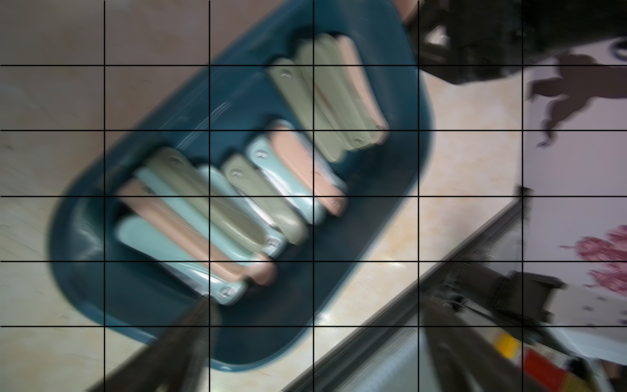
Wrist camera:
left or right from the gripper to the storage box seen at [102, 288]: left
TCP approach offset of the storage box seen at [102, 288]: 1.7 centimeters
